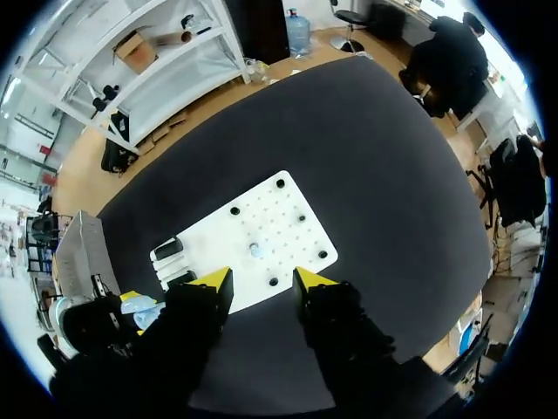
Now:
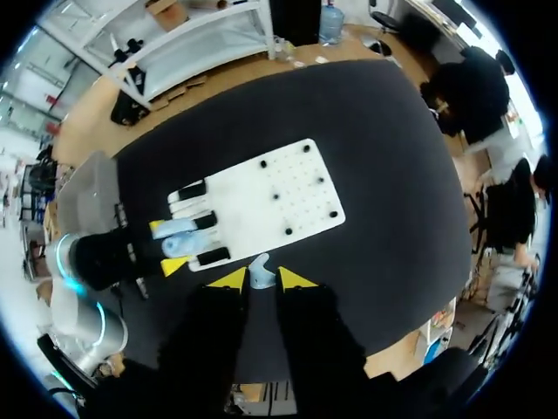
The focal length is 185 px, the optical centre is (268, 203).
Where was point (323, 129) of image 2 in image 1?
[299, 153]
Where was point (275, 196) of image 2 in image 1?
[253, 245]
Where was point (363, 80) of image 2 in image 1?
[335, 86]
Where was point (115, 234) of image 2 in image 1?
[98, 303]
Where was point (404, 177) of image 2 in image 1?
[402, 188]
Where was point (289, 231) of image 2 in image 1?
[275, 282]
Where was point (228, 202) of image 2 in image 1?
[206, 258]
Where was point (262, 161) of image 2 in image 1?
[234, 208]
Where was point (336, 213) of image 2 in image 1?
[325, 253]
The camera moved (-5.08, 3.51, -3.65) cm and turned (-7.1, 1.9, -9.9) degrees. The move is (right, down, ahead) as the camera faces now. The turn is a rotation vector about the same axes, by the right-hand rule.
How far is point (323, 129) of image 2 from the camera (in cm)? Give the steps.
Same point in image 1: (299, 153)
Lens distortion: too large to triangulate
Estimated depth ≈ 31.9 cm
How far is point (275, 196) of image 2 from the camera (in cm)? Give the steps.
Same point in image 1: (253, 245)
Lens distortion: small
Corrected for the turn = (253, 245) rotated by (7.1, -1.9, 9.9) degrees = (242, 218)
Parallax in x = 242 - 275 = -33 px
Pixels from centre = 242 - 268 = -26 px
Depth = (focal length * move right - pixels from centre * move ahead) / parallax = (185 * (-5.08) - (-26) * (-3.65)) / (-33) = (-939.8 - 94.9) / (-33) = -1034.7 / (-33) = 31.4 cm
